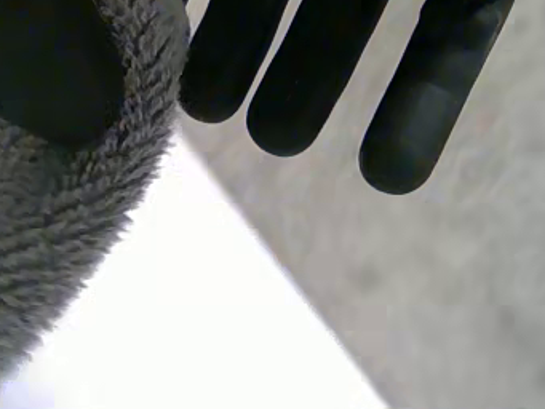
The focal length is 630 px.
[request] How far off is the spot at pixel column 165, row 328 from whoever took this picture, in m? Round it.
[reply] 0.47 m
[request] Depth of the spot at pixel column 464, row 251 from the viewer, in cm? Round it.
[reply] 67 cm
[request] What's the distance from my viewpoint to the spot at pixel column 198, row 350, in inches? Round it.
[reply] 19 in
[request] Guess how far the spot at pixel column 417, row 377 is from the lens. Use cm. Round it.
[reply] 70 cm
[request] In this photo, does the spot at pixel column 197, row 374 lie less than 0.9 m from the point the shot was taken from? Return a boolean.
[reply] true
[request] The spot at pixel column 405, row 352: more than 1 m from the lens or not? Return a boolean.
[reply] false
